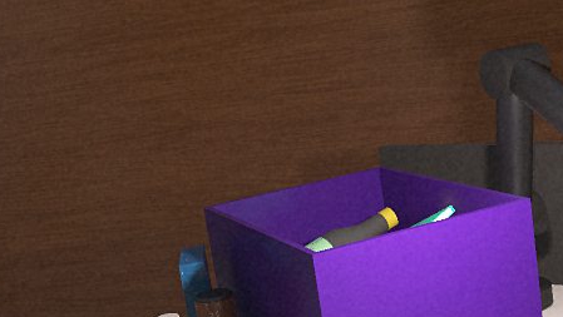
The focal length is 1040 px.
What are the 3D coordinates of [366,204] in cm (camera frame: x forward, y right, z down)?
(163.6, 13.5, 7.3)

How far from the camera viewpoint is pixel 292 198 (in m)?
1.586

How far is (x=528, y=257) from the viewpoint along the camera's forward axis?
128.8 cm

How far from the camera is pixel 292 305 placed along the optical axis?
49.99 inches

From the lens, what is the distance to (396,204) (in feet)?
5.267

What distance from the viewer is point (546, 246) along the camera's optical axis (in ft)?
5.710

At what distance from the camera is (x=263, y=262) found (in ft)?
4.389

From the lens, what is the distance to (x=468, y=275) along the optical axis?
1256 millimetres

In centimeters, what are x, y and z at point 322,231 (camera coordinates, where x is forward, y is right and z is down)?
(161.1, 6.4, 11.3)

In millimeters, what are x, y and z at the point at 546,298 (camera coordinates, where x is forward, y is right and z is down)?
(1510, 390, 207)

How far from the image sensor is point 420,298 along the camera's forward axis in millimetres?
1234

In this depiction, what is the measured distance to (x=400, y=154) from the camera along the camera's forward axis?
6.216 ft
